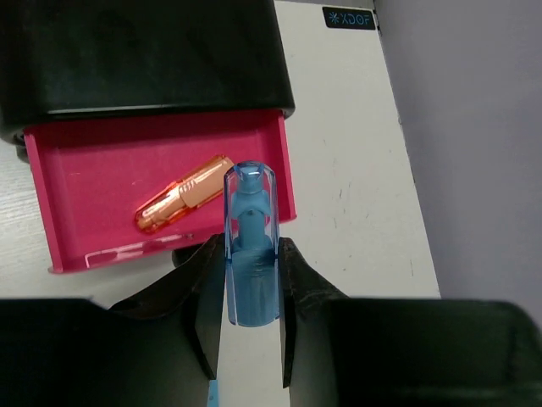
> Distance of pixel (444, 264) from the lens? Give it in mm.
580 millimeters.
> I'm trying to tell which is farther from the camera, pixel (21, 281) or pixel (335, 365).
Pixel (21, 281).
> Camera-to-pixel (318, 280) range? Give it in mm.
93 millimeters.
> Is pixel (174, 97) set back farther from the camera than pixel (329, 77)? Yes or no?
No.
> Quick check: how far is pixel (174, 97) from pixel (318, 280)? Give it in mm.
156 millimeters.
> How far away from the viewer does pixel (148, 197) sit? Give it in mm.
242 millimeters.
> Estimate the distance that separates pixel (148, 197) and pixel (444, 264). Give it in mm.
535 millimeters.
> If you stretched a string from pixel (21, 281) straight to pixel (335, 365), how long would it be? Give it in mm.
360 millimeters.
